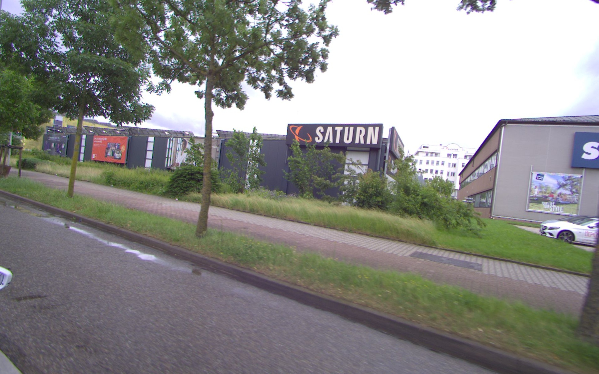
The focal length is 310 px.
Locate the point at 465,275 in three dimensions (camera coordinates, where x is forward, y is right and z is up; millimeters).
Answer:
(6778, 3618, -1692)

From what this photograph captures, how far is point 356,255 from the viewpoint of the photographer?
25.2 ft

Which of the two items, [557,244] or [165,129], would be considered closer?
[557,244]

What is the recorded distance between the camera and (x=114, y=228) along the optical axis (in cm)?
755

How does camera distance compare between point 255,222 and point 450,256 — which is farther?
point 255,222

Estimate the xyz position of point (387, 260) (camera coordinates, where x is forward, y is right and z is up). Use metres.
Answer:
(7.44, 2.10, -1.52)

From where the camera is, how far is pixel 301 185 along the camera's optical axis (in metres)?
22.8

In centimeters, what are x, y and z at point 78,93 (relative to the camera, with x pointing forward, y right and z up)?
(1085, -783, 347)

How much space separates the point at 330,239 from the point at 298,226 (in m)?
2.22

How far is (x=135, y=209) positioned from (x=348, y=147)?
1697 cm

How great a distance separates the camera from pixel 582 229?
15435 mm

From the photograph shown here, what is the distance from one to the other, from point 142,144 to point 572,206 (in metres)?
46.5

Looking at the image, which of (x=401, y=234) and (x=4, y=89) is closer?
(x=401, y=234)

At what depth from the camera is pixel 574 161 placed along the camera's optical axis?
2973cm

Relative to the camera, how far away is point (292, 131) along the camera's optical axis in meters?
25.5

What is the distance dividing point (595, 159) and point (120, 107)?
38900mm

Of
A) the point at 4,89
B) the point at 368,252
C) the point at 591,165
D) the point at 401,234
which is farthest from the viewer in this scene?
the point at 591,165

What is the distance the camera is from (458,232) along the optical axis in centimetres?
1412

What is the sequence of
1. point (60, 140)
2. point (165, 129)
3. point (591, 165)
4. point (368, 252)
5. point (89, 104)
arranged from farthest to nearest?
1. point (60, 140)
2. point (165, 129)
3. point (591, 165)
4. point (89, 104)
5. point (368, 252)

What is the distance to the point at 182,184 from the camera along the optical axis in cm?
1663

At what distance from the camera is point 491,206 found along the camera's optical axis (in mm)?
32761

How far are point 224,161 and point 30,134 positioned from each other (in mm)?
14323

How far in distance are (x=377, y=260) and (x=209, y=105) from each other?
5.26 meters
